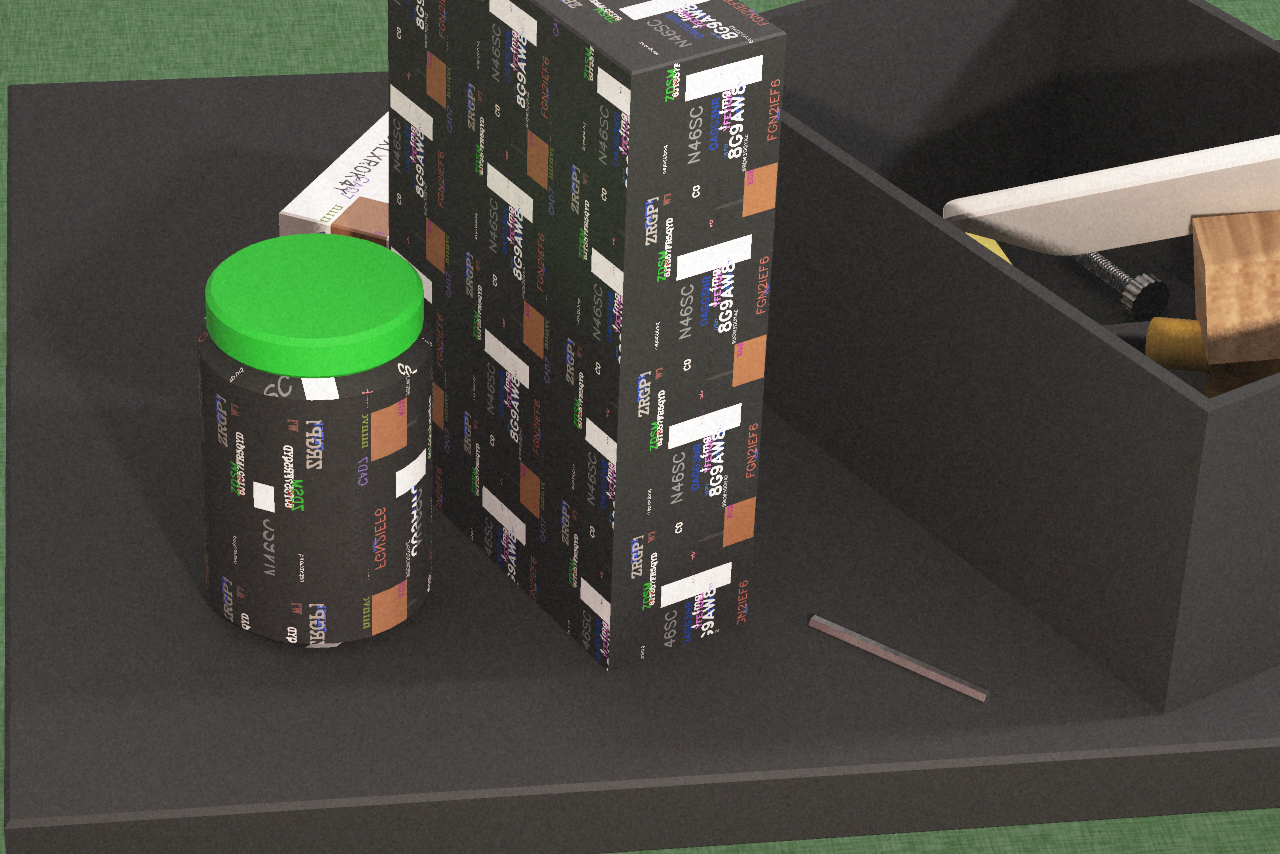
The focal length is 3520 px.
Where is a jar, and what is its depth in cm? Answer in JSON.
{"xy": [316, 439], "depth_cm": 113.5}
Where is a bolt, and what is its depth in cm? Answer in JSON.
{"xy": [1134, 292], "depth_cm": 136.9}
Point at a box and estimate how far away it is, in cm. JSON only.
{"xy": [594, 294], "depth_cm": 111.7}
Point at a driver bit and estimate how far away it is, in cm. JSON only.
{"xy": [899, 659], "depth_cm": 118.8}
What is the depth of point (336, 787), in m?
1.125
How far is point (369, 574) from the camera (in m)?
1.170
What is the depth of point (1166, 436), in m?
1.129
